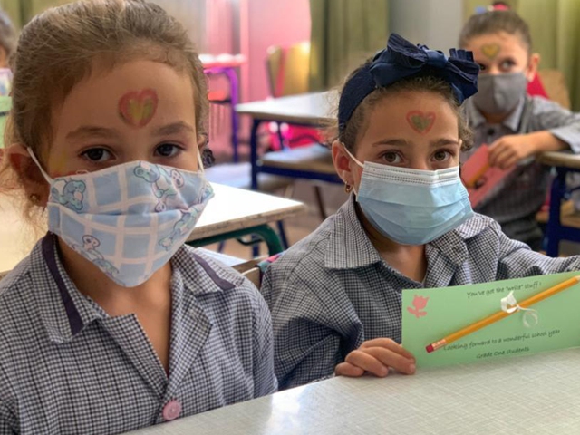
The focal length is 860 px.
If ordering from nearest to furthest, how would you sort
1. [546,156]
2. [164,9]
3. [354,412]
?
[354,412] → [164,9] → [546,156]

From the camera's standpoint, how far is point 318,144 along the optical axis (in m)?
4.58

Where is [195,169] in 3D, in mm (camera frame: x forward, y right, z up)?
(1276, -141, 72)

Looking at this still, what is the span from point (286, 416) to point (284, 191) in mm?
3552

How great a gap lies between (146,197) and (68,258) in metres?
0.18

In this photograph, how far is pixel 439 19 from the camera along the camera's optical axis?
5.25 meters

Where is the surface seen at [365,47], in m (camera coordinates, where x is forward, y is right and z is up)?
(5.54, 0.48, 1.09)

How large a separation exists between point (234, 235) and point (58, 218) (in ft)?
4.00

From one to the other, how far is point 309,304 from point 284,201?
89cm

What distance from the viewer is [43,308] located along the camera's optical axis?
1172 mm

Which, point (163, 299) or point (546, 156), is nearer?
point (163, 299)

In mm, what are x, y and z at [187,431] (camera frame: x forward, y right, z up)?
(1074, -129, -268)

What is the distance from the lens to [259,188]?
4.22 metres

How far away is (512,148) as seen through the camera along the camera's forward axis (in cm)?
310

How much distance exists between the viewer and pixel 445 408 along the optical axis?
1.13 m

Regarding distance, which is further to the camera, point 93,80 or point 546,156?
point 546,156

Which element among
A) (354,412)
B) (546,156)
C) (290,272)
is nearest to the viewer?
(354,412)

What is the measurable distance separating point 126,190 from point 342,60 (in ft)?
14.8

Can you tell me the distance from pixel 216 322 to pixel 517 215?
7.36ft

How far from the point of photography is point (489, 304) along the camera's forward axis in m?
1.30

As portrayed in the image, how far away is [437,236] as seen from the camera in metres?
1.73

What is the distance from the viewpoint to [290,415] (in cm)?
111

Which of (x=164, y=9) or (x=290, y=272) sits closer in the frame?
(x=164, y=9)
